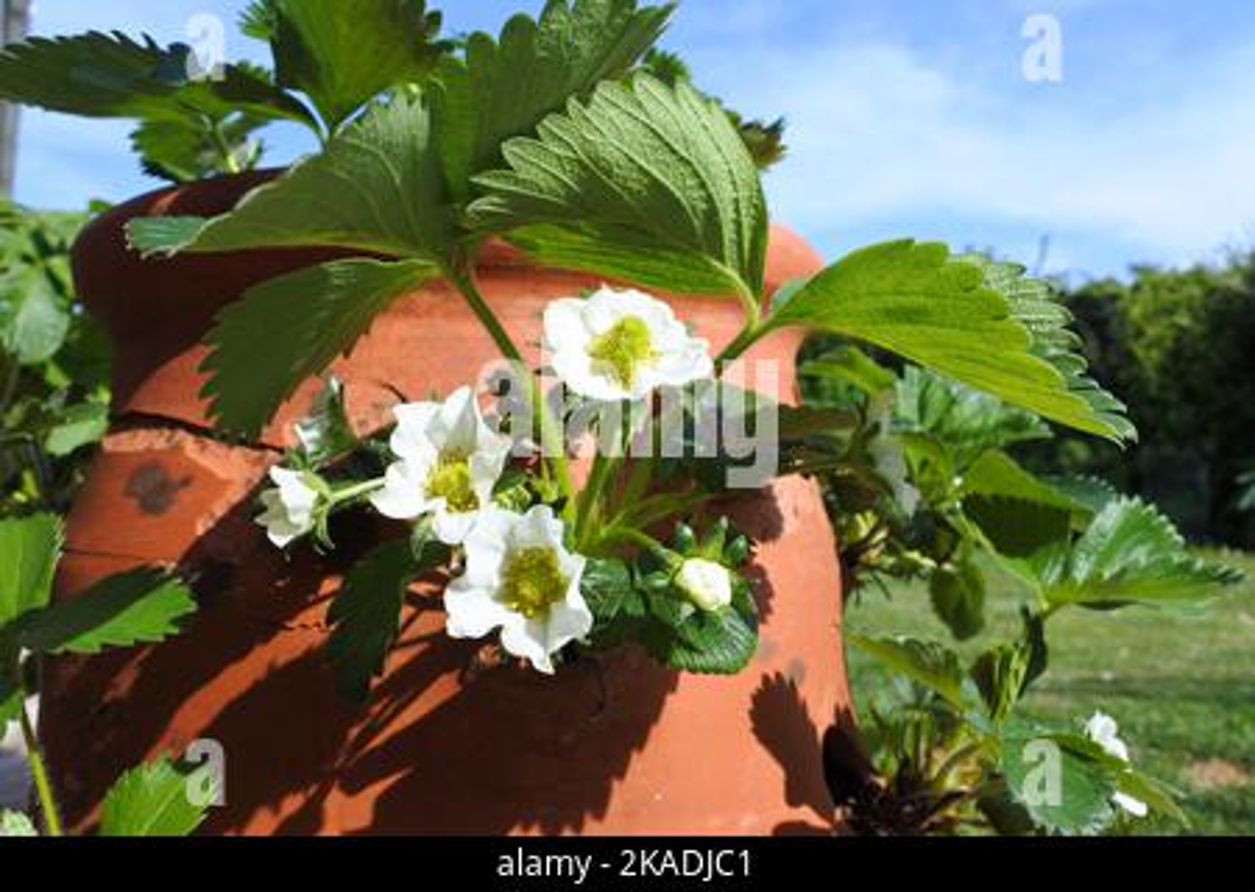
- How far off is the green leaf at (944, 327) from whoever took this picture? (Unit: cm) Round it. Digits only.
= 35
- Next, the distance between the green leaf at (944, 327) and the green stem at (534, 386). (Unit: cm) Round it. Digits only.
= 8
